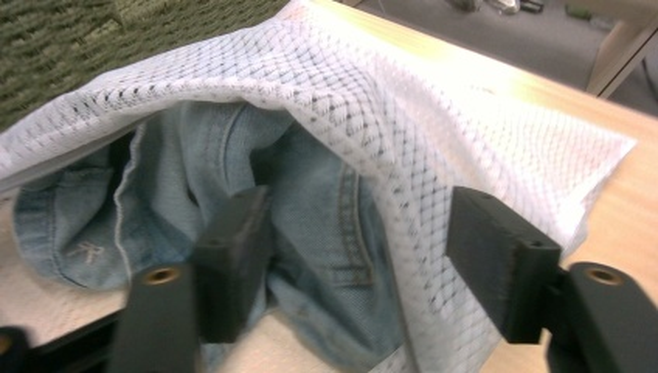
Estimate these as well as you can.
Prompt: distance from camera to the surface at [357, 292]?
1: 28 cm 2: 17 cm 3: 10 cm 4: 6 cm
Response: 2

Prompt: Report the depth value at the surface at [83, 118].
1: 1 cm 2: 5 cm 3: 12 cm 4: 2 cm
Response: 3

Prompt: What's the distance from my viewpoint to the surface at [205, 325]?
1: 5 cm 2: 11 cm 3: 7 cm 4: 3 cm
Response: 3

